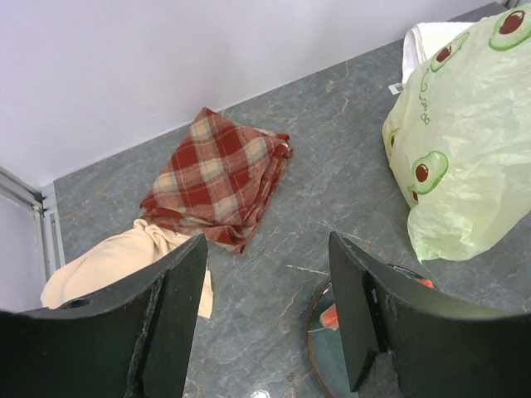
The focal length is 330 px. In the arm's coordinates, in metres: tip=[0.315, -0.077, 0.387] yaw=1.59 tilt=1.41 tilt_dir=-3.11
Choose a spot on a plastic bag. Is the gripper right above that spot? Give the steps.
Plastic bag: at (456, 132)
Where the gripper would land: (300, 341)
Error right in the image: about 0.191 m
Error up in the image: about 0.182 m
Image right, in the arm's axes = (cos(yaw), sin(yaw)) = (cos(1.59), sin(1.59)) = (-0.019, 1.000)
Image up, in the arm's axes = (-sin(yaw), cos(yaw)) = (-1.000, -0.019)
Move = error right * image right + error up * image up = 0.191 * (-0.019, 1.000) + 0.182 * (-1.000, -0.019) = (-0.186, 0.188) m
New position = tip + move = (0.315, -0.077) + (-0.186, 0.188) = (0.129, 0.111) m
Distance to move = sqrt((-0.186)^2 + 0.188^2) = 0.264 m
Lined up (within 0.02 m)? 0.264 >= 0.02, so no
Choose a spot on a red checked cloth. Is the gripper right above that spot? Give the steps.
Red checked cloth: at (214, 188)
Where the gripper would land: (300, 341)
Error right in the image: about -0.139 m
Error up in the image: about 0.253 m
Image right, in the arm's axes = (cos(yaw), sin(yaw)) = (cos(1.59), sin(1.59)) = (-0.019, 1.000)
Image up, in the arm's axes = (-sin(yaw), cos(yaw)) = (-1.000, -0.019)
Move = error right * image right + error up * image up = -0.139 * (-0.019, 1.000) + 0.253 * (-1.000, -0.019) = (-0.250, -0.144) m
New position = tip + move = (0.315, -0.077) + (-0.250, -0.144) = (0.065, -0.221) m
Distance to move = sqrt((-0.250)^2 + (-0.144)^2) = 0.289 m
Lined up (within 0.02 m)? 0.289 >= 0.02, so no
